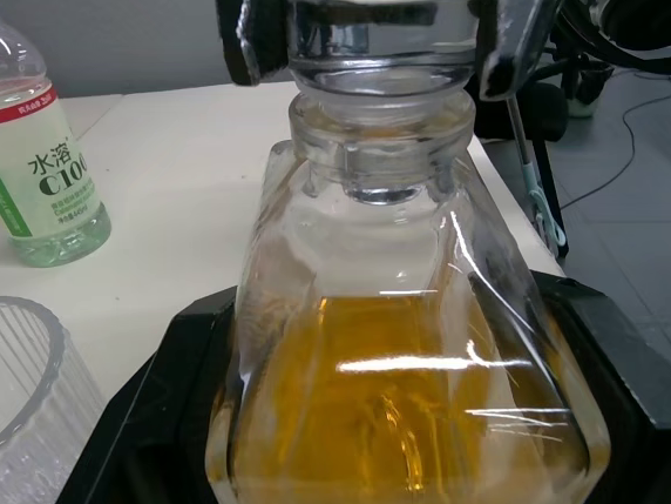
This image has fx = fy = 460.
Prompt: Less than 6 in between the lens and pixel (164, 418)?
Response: Yep.

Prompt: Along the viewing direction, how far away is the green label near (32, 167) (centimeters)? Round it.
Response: Approximately 27 cm.

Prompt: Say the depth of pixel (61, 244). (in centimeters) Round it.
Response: Approximately 30 cm.

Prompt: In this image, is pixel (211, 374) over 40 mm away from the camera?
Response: Yep.

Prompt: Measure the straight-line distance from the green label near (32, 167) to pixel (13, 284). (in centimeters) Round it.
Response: Approximately 8 cm.

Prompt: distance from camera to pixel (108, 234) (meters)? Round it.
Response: Approximately 0.32 m.

